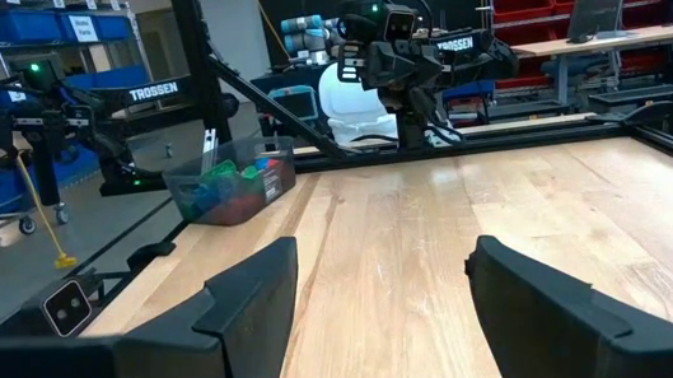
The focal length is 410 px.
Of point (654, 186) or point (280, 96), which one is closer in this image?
point (654, 186)

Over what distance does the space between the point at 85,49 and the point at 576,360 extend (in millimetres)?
4693

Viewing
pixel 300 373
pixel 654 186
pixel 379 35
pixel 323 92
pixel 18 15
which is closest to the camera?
pixel 300 373

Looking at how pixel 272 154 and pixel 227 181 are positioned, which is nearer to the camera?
pixel 227 181

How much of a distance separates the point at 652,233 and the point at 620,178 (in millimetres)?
155

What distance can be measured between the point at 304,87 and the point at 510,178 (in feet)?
7.957

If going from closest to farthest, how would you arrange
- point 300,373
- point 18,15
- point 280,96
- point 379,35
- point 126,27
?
1. point 300,373
2. point 379,35
3. point 280,96
4. point 18,15
5. point 126,27

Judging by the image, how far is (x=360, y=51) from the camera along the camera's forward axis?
23.18 inches

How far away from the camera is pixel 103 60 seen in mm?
4033

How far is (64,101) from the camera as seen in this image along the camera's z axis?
2.505ft

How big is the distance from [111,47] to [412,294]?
4.600 meters

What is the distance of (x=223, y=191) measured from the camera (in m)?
0.608

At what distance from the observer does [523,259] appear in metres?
0.090

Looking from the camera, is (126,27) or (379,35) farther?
(126,27)

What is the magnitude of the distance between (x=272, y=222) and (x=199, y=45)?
359 mm

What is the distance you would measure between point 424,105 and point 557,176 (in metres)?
0.245

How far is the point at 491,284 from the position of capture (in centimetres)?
9.2

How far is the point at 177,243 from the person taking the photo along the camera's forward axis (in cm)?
58.9

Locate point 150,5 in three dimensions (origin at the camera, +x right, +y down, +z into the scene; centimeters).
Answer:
(-194.8, -192.3, 431.2)

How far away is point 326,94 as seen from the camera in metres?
2.454

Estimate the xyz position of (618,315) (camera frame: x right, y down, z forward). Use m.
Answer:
(0.046, 0.020, 0.065)

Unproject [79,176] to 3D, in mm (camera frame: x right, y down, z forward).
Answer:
(-2502, -126, 4056)

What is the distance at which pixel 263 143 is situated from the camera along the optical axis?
29.79 inches
